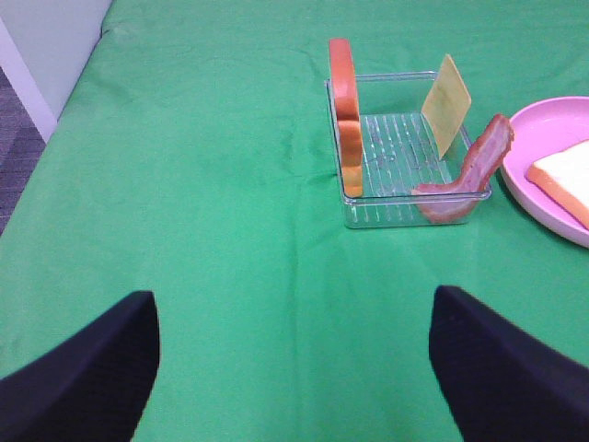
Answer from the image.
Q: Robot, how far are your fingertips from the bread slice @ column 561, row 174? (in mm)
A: 420
